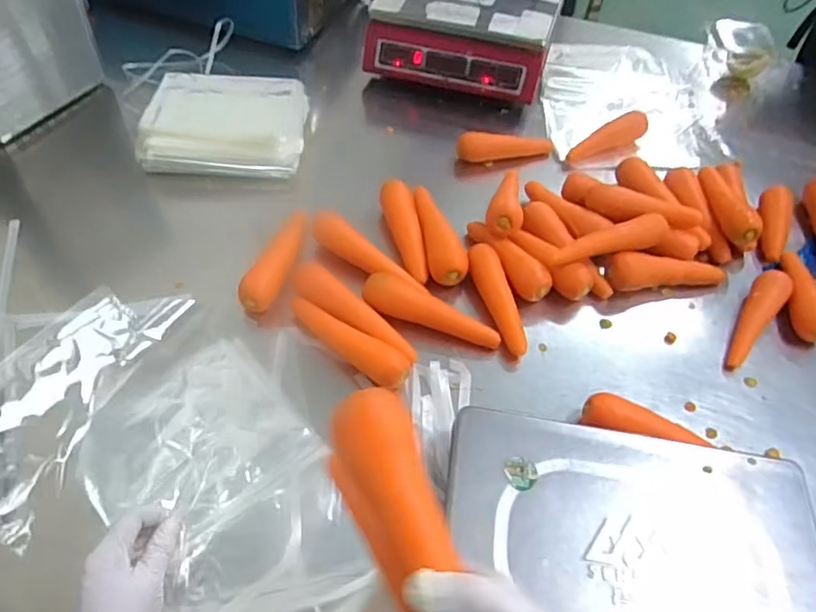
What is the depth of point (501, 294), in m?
0.696
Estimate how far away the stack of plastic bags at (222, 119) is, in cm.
89.0
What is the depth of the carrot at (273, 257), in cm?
74.1
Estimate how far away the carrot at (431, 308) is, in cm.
68.8
